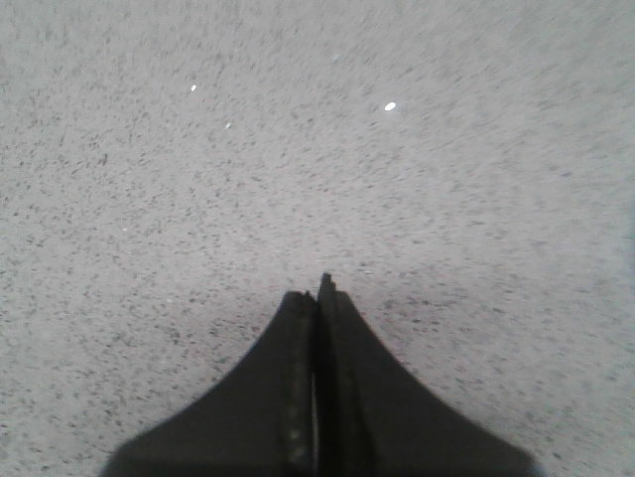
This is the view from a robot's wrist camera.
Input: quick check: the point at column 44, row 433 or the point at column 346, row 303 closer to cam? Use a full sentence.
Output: For the point at column 44, row 433 versus the point at column 346, row 303, closer to the camera is the point at column 346, row 303.
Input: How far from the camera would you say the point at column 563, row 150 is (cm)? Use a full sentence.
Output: The camera is separated from the point at column 563, row 150 by 28.7 centimeters.
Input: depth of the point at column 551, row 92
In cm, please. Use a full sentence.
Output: The estimated depth of the point at column 551, row 92 from the camera is 30.6 centimeters.
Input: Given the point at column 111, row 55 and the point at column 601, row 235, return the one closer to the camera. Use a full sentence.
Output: Looking at the point at column 111, row 55 and the point at column 601, row 235, what sits nearer the lens is the point at column 601, row 235.
